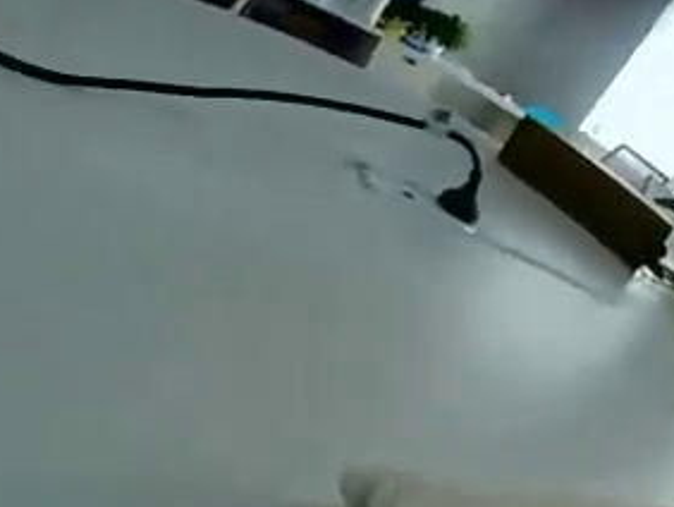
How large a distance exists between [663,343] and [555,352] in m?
0.268

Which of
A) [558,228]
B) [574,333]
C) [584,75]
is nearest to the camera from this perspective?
[574,333]

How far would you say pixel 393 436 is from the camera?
17.6cm

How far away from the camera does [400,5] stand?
9.929 ft

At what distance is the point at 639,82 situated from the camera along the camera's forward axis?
3593mm

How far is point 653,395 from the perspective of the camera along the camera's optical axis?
323 millimetres

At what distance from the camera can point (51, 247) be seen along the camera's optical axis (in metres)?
0.176

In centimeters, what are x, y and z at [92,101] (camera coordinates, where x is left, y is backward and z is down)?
(16.4, -29.5, -10.2)

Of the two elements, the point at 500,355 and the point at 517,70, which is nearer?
the point at 500,355

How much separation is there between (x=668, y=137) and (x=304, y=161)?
3.760 m

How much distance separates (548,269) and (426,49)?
2753 millimetres

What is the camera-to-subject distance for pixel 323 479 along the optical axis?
0.480ft

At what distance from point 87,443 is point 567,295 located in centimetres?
39.3

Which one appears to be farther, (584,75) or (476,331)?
(584,75)

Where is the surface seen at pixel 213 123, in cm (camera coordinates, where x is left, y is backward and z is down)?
(9.0, -35.0, -9.4)

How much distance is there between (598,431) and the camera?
24.2cm

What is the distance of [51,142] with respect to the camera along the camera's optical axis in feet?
0.772
